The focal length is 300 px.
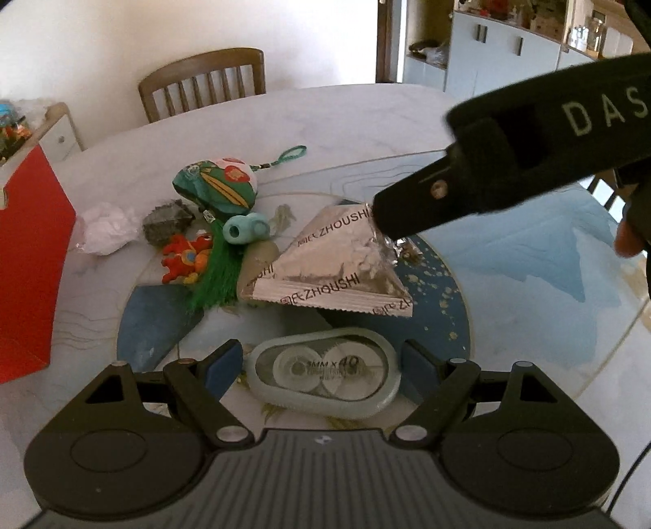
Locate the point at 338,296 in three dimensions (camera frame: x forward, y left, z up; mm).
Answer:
(158, -9, -13)

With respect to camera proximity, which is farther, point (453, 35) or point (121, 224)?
point (453, 35)

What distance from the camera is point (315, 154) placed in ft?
1.036

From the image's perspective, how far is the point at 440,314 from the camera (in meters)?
0.186

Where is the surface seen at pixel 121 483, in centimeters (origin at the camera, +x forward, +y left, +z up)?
(3.7, 3.8, -4.0)

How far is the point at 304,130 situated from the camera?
359 millimetres

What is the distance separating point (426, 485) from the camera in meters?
0.043

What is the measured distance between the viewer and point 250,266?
0.634 ft

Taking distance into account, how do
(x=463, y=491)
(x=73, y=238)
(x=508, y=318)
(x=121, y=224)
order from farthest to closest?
(x=73, y=238), (x=121, y=224), (x=508, y=318), (x=463, y=491)

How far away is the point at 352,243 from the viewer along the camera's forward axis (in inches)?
6.44

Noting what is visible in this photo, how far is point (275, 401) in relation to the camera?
0.144 m

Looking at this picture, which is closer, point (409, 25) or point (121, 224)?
point (121, 224)

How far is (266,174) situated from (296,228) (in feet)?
0.296

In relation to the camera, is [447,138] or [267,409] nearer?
[267,409]

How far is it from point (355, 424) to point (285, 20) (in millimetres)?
1235

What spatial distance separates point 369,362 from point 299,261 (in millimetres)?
66

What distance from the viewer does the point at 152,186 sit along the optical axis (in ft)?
0.964

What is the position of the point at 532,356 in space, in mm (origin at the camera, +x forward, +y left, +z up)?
(161, -139, -57)

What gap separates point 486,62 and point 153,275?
241.3cm

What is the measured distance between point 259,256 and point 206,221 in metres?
0.068

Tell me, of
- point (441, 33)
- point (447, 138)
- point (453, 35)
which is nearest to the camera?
point (447, 138)

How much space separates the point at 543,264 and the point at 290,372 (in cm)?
22.2

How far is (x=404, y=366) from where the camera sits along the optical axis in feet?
0.426
